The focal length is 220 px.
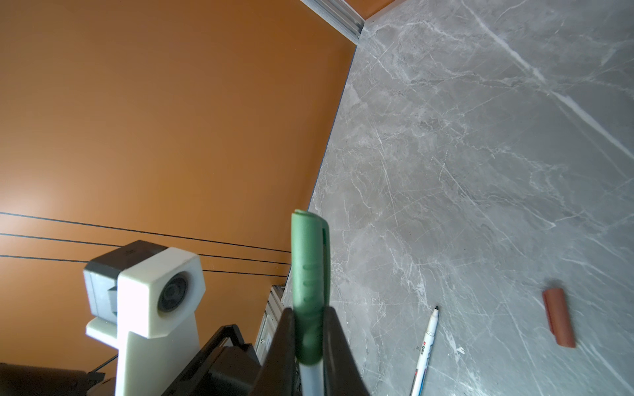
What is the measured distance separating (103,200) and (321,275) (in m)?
0.55

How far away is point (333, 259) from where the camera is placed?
0.46 metres

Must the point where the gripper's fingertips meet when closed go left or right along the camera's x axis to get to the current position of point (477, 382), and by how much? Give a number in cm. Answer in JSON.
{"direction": "right", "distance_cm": 17.3}

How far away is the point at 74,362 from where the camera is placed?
465mm

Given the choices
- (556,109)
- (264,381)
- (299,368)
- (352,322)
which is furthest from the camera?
(352,322)

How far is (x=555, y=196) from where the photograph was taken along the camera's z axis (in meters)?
0.21

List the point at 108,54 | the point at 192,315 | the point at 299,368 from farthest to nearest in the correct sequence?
the point at 108,54
the point at 192,315
the point at 299,368

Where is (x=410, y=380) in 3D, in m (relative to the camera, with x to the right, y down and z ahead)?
(0.127, 0.224, 0.280)

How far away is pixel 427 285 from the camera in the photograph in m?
0.29

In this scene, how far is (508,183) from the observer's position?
9.57 inches

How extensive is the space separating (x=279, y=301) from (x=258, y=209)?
0.792ft

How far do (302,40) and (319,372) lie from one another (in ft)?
2.09

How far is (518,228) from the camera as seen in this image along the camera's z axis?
0.746 ft

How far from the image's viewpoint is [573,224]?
0.20m

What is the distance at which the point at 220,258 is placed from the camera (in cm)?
57.3

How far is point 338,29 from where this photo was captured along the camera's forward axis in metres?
0.60

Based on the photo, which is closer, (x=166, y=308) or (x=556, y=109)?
(x=166, y=308)

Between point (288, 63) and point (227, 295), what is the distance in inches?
23.20

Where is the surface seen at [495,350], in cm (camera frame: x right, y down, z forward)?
(18.5, 14.8, 22.1)

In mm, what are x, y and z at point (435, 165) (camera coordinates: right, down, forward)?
(180, -35, 318)

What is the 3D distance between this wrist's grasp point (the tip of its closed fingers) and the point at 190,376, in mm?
104

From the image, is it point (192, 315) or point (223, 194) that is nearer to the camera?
point (192, 315)

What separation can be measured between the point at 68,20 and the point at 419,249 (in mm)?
668

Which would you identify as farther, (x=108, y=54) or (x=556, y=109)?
(x=108, y=54)

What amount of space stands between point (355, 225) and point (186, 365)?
1.082 feet

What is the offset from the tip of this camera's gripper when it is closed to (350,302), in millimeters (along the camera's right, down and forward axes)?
(72, 133, 298)

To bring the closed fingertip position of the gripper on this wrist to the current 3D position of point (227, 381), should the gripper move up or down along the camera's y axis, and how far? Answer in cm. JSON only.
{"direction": "down", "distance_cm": 5.0}
